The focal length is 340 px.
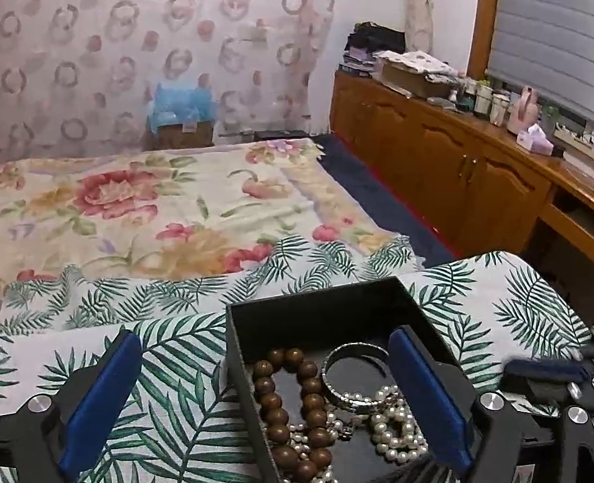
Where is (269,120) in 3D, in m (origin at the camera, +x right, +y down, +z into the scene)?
(-0.162, -0.739, 2.011)

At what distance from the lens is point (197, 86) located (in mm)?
1749

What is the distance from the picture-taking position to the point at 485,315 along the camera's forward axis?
0.308 meters

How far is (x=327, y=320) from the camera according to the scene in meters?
0.239

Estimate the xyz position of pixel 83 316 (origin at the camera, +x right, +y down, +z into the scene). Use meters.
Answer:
(-0.353, 0.127, 0.484)

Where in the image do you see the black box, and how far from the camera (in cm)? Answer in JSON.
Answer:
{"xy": [312, 306], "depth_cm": 22.9}

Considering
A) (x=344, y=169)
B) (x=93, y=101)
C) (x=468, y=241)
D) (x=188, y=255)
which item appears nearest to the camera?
(x=188, y=255)

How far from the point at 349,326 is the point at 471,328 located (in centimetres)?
13.7

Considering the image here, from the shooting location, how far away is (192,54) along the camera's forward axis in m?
1.636

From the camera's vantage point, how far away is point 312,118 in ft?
7.091

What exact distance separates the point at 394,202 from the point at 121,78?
151.6cm

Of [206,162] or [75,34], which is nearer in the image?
[206,162]

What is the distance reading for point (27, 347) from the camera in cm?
20.0

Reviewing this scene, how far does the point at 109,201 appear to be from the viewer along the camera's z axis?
2.906 ft

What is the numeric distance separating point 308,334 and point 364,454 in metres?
0.095

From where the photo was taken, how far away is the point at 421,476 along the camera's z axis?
17.8 cm

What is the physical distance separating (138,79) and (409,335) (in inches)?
76.35

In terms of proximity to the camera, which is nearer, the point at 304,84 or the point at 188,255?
the point at 188,255

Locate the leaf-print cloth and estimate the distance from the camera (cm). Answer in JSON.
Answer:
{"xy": [167, 445], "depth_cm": 17.6}
